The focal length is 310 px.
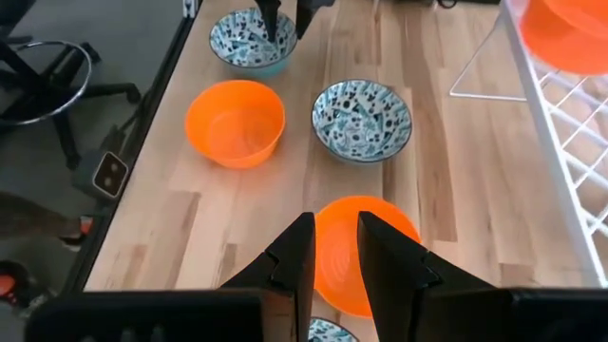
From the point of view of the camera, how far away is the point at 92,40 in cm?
169.8

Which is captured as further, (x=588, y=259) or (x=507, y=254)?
(x=507, y=254)

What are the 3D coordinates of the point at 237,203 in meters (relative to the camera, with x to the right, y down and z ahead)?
(-0.086, 0.039, 0.375)

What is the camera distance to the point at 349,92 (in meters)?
0.404

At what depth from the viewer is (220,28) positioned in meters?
0.443

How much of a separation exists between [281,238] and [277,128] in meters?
0.326

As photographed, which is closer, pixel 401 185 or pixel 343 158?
pixel 343 158

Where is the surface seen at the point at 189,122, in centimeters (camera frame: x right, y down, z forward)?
(-14.5, -6.1, 37.5)

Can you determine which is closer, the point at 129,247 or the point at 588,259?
the point at 588,259

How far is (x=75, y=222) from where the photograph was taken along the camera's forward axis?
3.578 ft

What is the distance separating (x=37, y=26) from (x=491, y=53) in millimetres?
2316

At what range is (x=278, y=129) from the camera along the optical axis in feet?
1.284

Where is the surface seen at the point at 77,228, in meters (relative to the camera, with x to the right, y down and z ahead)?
(-0.827, 0.203, 1.094)

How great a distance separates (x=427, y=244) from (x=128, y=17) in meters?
2.104

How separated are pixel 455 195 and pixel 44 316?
413 millimetres

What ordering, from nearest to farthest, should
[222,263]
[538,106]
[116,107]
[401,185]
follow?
1. [538,106]
2. [222,263]
3. [401,185]
4. [116,107]

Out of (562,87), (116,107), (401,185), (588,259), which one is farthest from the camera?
(116,107)

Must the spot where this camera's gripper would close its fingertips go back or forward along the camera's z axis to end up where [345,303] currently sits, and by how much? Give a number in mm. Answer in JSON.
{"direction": "forward", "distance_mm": 196}

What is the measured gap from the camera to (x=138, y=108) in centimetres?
43.6

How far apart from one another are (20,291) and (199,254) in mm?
1079

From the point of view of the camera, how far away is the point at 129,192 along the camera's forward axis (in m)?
0.378

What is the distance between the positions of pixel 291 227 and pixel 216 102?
1.164 ft

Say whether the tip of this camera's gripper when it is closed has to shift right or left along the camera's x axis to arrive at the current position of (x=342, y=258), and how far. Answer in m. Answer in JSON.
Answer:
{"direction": "right", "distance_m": 0.028}

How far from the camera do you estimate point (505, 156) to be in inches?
16.36

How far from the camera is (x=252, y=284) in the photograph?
59 millimetres

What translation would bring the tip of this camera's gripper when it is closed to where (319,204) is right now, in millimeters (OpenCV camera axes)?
(3, 22, 268)

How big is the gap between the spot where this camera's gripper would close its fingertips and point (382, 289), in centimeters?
3.3
